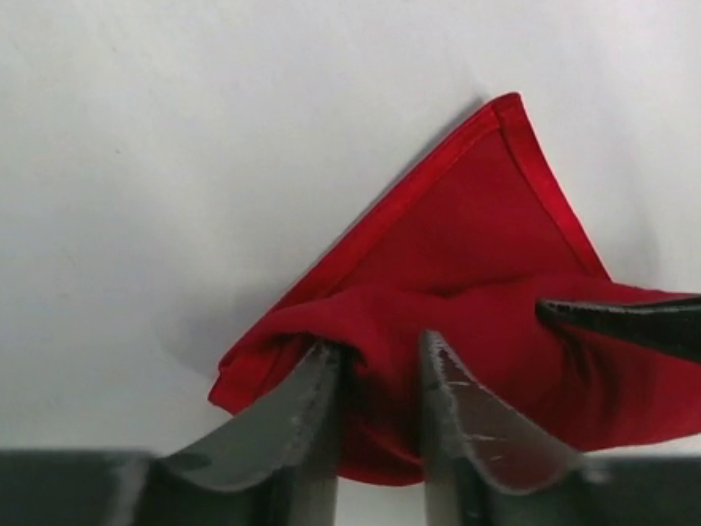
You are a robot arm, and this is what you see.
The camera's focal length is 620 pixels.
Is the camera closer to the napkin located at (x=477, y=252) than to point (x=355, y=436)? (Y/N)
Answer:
N.
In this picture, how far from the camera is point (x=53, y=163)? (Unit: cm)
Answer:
I'd estimate 13.5 centimetres.
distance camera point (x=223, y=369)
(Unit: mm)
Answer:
That's 151 millimetres.
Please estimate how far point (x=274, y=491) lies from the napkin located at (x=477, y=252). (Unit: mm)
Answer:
It comes to 137 millimetres.
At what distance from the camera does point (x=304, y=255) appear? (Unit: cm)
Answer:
It's 16.9 centimetres away.
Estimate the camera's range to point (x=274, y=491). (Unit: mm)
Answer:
About 70 millimetres from the camera.
